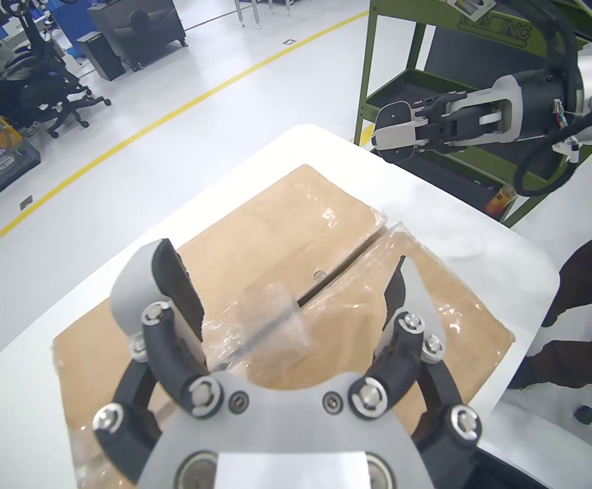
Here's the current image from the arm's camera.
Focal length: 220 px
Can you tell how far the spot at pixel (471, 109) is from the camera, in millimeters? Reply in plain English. 169 millimeters or so.
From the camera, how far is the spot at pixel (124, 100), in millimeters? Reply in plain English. It's about 2154 millimeters away.
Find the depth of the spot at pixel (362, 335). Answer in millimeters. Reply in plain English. I'd estimate 157 millimeters.
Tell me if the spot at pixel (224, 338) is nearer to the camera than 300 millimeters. Yes
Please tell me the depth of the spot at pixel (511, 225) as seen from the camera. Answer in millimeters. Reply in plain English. The camera is 655 millimeters from the spot at pixel (511, 225).
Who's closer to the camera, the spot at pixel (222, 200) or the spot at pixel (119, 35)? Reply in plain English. Closer: the spot at pixel (222, 200)
